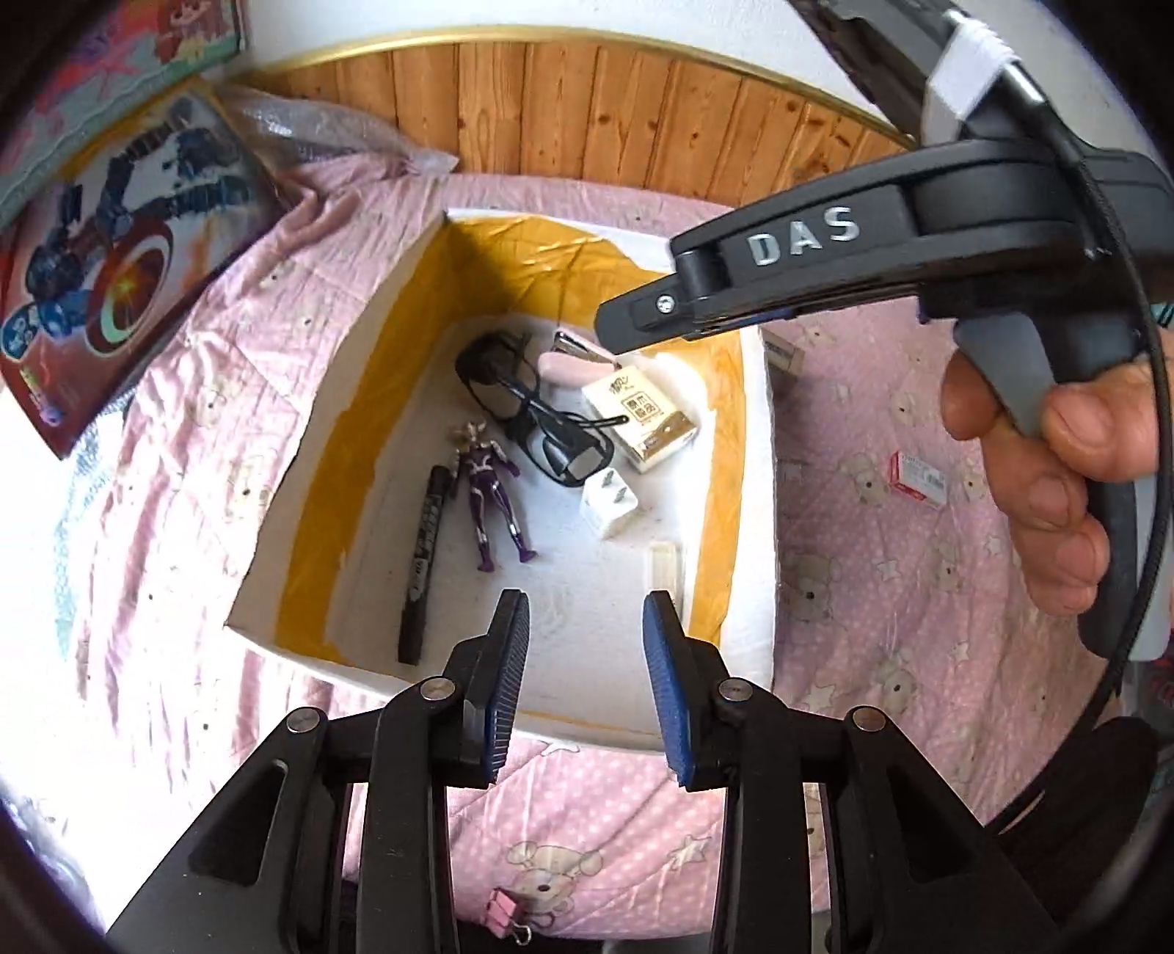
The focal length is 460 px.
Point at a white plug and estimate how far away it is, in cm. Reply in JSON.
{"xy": [613, 507], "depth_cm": 28.7}
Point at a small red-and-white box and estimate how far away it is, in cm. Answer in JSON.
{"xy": [918, 478], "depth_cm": 35.7}
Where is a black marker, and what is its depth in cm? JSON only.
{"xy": [423, 566], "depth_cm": 27.3}
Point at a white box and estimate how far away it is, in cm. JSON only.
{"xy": [756, 470], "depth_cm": 22.9}
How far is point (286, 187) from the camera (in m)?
0.412
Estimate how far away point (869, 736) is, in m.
0.060
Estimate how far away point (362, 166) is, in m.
0.453
